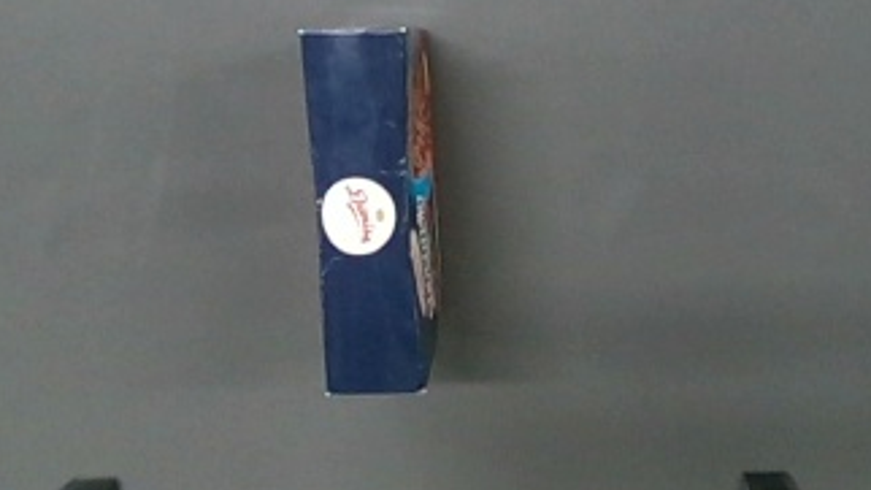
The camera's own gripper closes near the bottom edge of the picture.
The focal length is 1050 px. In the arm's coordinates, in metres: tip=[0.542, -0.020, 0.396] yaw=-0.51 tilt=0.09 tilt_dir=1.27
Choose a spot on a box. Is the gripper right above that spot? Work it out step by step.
Box: pixel (369, 77)
Spot straight below the gripper: (486, 177)
Offset right in the picture: about -0.046 m
Offset up in the picture: about 0.056 m
Picture right, in the arm's axes = (cos(yaw), sin(yaw)) = (cos(-0.51), sin(-0.51)) = (0.873, -0.488)
Picture up, in the arm's axes = (-sin(yaw), cos(yaw)) = (0.488, 0.873)
Move = offset right * picture right + offset up * picture up = -0.046 * (0.873, -0.488) + 0.056 * (0.488, 0.873) = (-0.013, 0.071) m
Goal = tip + move = (0.542, -0.020) + (-0.013, 0.071) = (0.529, 0.051) m
Length of the move = sqrt((-0.013)^2 + 0.071^2) = 0.072 m
Lined up (within 0.02 m)? 0.072 >= 0.02, so no
